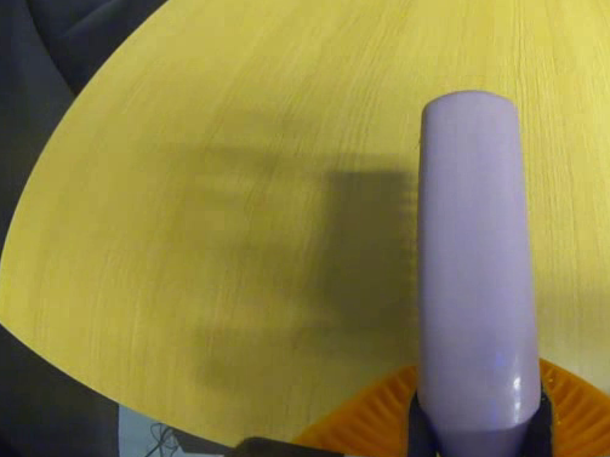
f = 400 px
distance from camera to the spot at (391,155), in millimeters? 258 mm.
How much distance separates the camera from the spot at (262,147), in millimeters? 282 mm.
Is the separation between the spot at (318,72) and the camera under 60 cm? Yes.
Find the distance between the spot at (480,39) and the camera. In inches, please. 11.7 in.
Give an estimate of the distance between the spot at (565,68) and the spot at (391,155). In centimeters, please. 20.2 cm.
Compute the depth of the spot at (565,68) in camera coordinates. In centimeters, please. 26.5 cm.
